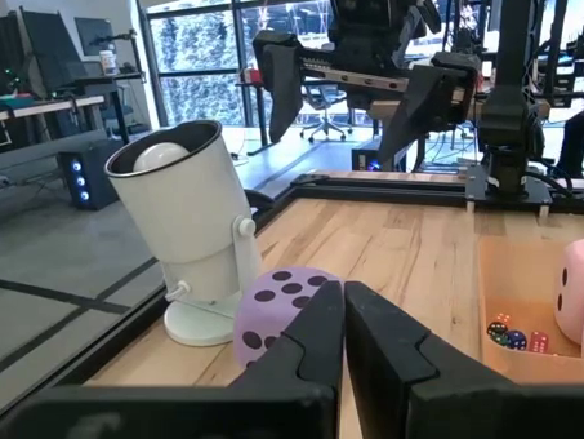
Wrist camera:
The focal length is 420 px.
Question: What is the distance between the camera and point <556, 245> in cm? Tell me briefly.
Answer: From the viewpoint of this photo, point <556, 245> is 40.4cm away.

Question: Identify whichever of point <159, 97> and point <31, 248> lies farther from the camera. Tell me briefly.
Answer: Comparing point <159, 97> with point <31, 248>, the object at greater depth is point <159, 97>.

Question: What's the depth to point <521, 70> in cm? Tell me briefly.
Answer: Point <521, 70> lies at roughly 57.9cm from the camera.

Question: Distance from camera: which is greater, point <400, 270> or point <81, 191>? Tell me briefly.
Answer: Between point <400, 270> and point <81, 191>, the object deeper in the scene is point <81, 191>.

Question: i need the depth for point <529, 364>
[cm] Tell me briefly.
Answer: Point <529, 364> lies at roughly 27.1cm from the camera.

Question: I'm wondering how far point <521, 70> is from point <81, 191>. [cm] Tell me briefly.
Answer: The distance of point <81, 191> from point <521, 70> is about 354.5cm.

